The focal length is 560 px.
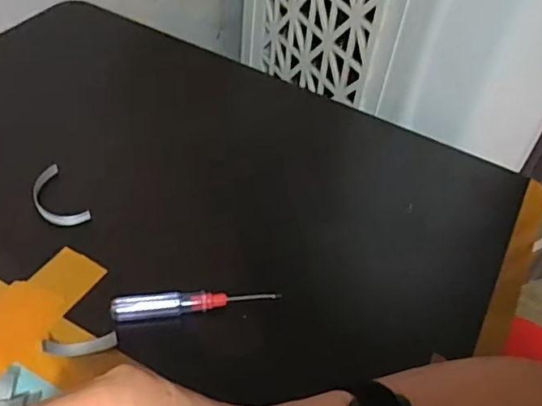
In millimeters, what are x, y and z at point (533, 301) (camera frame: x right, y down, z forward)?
(637, 239, 1367)

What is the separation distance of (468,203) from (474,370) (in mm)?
209

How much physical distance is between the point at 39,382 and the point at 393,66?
20.95 inches

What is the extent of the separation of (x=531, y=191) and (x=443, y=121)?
16.6 cm

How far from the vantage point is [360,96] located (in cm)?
76.2

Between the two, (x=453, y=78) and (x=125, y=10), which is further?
(x=125, y=10)

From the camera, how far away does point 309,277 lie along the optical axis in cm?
73.9

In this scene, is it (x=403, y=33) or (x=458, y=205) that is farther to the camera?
(x=403, y=33)

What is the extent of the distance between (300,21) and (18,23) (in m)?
0.394

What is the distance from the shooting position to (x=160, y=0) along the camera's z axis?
86.7 cm

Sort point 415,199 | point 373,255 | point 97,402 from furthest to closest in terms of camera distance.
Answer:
1. point 373,255
2. point 415,199
3. point 97,402

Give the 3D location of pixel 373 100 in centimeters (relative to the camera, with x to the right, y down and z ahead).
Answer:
(13.6, -13.6, 74.6)

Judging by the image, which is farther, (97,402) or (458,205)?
(458,205)

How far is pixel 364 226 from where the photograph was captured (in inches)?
25.81

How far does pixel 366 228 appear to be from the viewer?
0.653m

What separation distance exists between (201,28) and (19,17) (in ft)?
1.428

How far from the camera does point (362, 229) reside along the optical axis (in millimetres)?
658

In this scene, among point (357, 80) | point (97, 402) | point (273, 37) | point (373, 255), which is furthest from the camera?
point (273, 37)

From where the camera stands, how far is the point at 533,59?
577 mm

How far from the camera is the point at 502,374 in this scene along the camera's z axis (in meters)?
0.347

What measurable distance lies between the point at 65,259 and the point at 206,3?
72.5 cm

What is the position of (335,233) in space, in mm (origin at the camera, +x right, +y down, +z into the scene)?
(80, 38, 698)

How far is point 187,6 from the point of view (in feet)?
3.117
